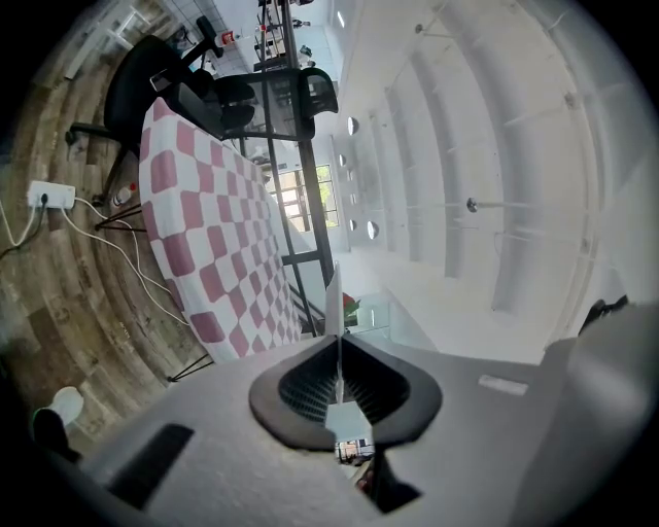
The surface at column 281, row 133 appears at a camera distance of 581mm.
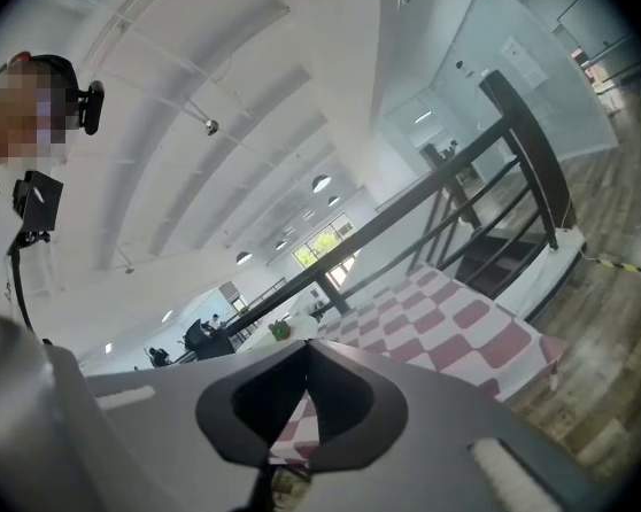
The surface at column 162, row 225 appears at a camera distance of 3122mm.
